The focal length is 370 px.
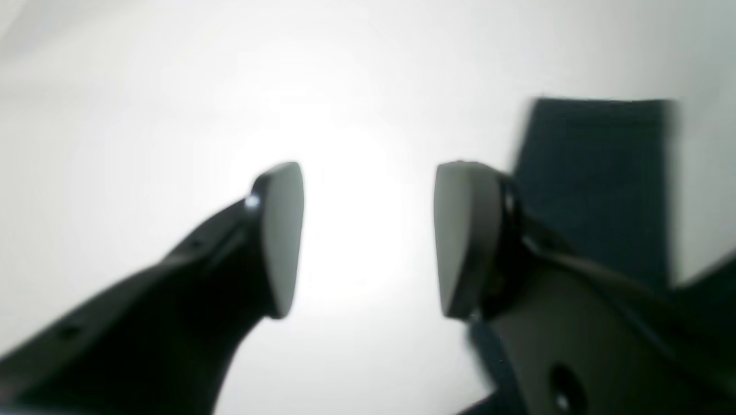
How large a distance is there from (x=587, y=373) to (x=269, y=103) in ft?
1.174

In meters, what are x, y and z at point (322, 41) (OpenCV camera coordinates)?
(-0.046, -0.167, 0.381)

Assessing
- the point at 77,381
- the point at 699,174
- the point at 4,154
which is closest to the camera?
the point at 77,381

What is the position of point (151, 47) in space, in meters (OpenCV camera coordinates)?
(-0.250, -0.184, 0.436)

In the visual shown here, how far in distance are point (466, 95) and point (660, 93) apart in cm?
14.8

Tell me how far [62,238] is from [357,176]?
0.302m

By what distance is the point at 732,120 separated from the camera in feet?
0.880

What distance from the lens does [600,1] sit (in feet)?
1.071

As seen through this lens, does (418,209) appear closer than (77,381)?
No

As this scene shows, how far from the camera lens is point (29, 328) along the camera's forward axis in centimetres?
34.2

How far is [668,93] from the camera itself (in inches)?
11.25

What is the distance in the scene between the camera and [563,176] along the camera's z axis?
282mm

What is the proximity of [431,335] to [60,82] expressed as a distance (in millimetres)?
514

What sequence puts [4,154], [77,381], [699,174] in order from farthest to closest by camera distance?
[4,154] > [699,174] > [77,381]

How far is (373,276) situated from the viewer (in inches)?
11.33

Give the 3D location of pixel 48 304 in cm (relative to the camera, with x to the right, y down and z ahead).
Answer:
(-29.7, 9.0, 34.7)

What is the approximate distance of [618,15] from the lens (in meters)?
0.318

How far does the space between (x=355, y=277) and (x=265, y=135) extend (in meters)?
0.164

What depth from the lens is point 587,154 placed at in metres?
0.284

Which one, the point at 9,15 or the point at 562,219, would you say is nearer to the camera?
the point at 562,219

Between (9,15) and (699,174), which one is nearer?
(699,174)

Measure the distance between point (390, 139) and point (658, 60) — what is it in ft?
0.740

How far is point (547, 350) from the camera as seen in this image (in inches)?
2.96
